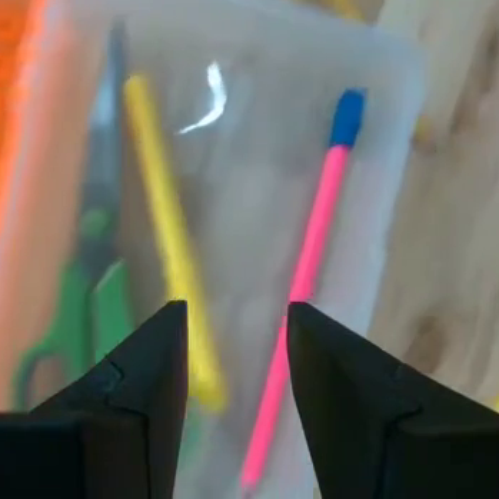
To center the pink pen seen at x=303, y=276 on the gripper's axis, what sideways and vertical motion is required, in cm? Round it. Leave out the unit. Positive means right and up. (3, -2)
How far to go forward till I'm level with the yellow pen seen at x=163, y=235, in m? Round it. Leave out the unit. 0.08
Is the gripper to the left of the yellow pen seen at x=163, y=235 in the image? no
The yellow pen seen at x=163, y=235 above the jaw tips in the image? yes
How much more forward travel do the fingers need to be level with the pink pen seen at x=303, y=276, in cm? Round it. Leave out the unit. 8
